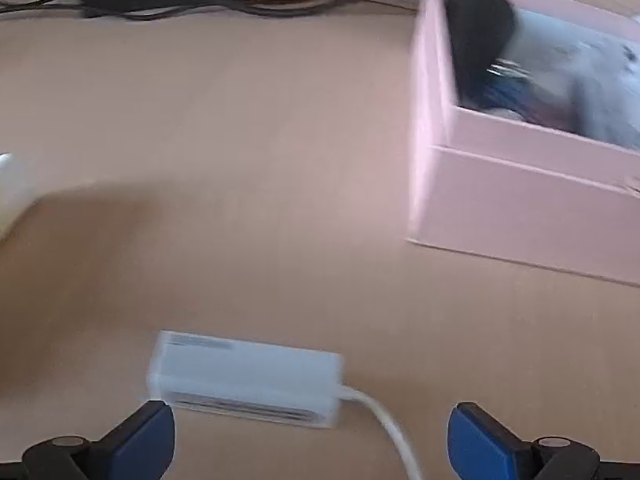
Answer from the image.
the white adapter at pixel (x=193, y=371) est. width:
1 inch.
which farther the white adapter at pixel (x=193, y=371) vs the pink box at pixel (x=495, y=186):
The pink box.
d(the white adapter at pixel (x=193, y=371), the pink box at pixel (x=495, y=186)):
5 inches.
